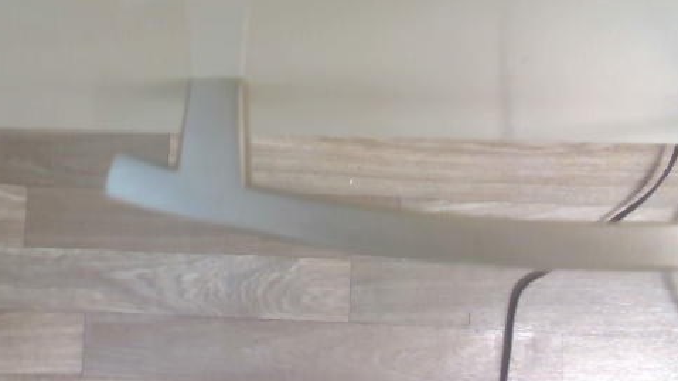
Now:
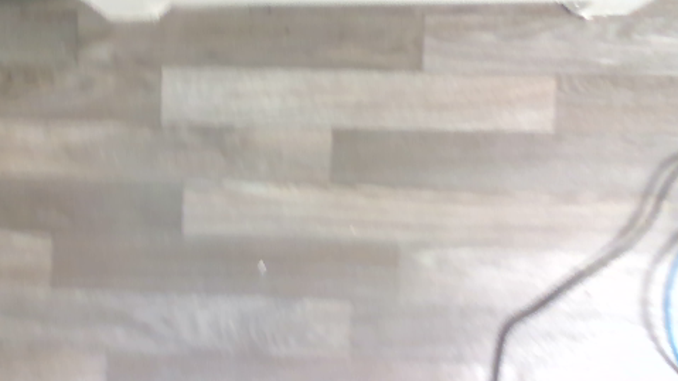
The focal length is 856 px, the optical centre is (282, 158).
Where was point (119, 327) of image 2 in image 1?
[98, 289]
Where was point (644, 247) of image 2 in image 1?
[665, 200]
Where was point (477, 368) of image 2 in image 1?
[488, 335]
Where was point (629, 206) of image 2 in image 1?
[646, 157]
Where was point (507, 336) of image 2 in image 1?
[520, 298]
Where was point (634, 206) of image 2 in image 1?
[652, 157]
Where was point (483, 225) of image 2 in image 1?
[492, 179]
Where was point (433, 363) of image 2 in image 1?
[440, 328]
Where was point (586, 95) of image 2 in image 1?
hidden
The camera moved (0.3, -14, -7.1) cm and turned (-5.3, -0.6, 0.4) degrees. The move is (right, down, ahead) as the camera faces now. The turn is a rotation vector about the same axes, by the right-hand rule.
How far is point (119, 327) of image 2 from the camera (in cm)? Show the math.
Match in image 1: (98, 289)
Lens distortion: small
Without the rotation = (98, 289) rotated by (5.3, 0.6, -0.4) degrees = (110, 210)
Shift in y = 210 - 327 = -117 px
Pixels from centre = 210 - 158 = 52 px
Depth = (focal length · move down - pixels from centre · move ahead) / shift = (856 · (-14) - 52 · (-7.1)) / (-117) = (-11984 - (-369.2)) / (-117) = -11614.8 / (-117) = 99.3 cm
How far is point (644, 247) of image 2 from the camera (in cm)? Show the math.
Match in image 1: (665, 200)
Lens distortion: small
Without the rotation = (665, 200) rotated by (5.3, 0.6, -0.4) degrees = (676, 118)
Shift in y = 118 - 247 = -129 px
Pixels from centre = 118 - 158 = -40 px
Depth = (focal length · move down - pixels from centre · move ahead) / shift = (856 · (-14) - (-40) · (-7.1)) / (-129) = (-11984 - 284) / (-129) = -12268 / (-129) = 95.1 cm
